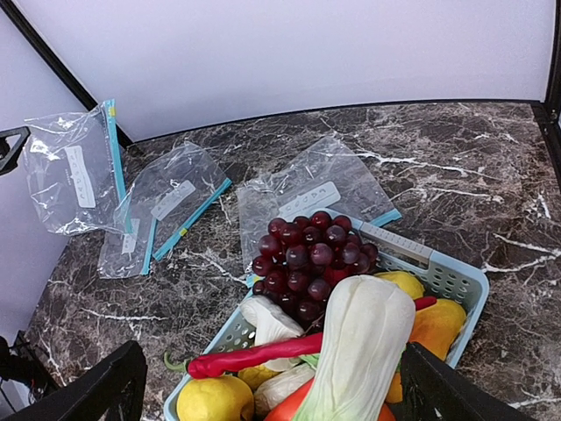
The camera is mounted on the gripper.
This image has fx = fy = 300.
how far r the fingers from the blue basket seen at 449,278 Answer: Around 22.9cm to the blue basket seen at 449,278.
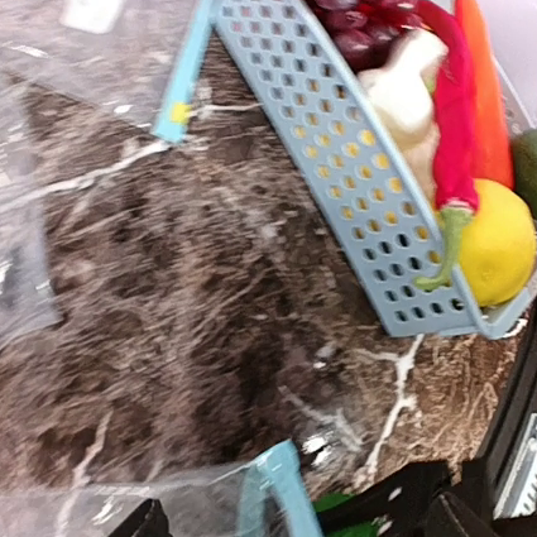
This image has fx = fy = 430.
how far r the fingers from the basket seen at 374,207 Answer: Around 18.7cm to the basket seen at 374,207.
